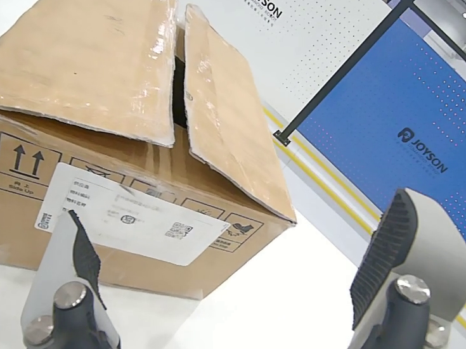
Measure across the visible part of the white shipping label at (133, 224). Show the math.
Physical span ≈ 13.8 cm
Endpoints: (45, 193), (204, 250)
Apparent span = √((204 - 45)² + (250 - 193)²) = 169 px
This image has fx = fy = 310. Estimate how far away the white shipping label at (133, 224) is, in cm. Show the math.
Distance from the camera = focal length × physical span / apparent span = 310 × 13.8 / 169 = 25.3 cm
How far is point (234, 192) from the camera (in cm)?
25.8
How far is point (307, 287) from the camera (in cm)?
49.7
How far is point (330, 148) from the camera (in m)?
2.26
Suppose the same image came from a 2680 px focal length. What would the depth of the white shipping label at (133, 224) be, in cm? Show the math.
Distance from the camera = focal length × physical span / apparent span = 2680 × 13.8 / 169 = 218.8 cm
